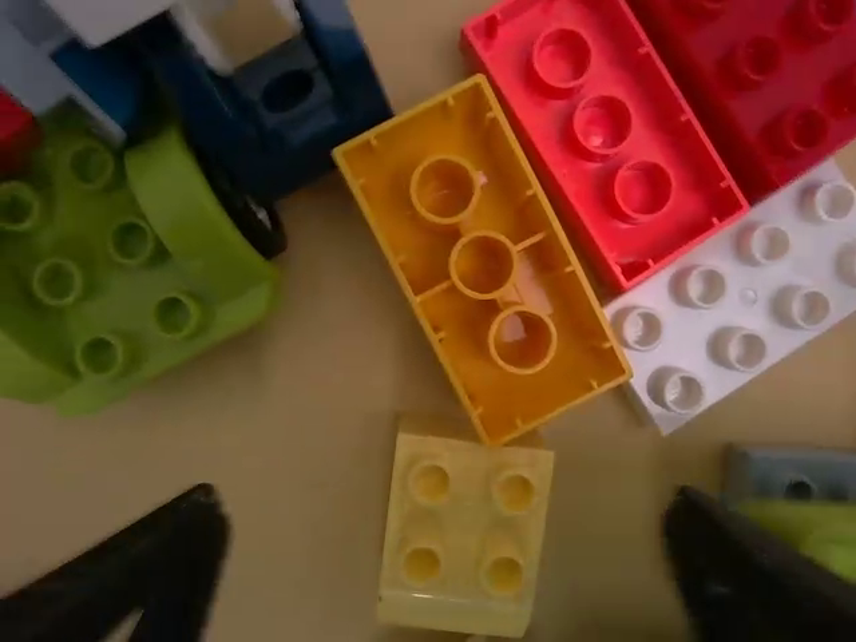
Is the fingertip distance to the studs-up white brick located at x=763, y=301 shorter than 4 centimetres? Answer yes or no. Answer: No.
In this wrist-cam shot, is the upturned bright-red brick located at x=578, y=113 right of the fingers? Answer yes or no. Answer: Yes.
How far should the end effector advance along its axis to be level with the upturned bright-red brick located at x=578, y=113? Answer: Estimated 5.0 centimetres.
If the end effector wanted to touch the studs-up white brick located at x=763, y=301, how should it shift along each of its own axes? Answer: You'd move 7.1 centimetres right, 2.7 centimetres up and 3.6 centimetres forward.
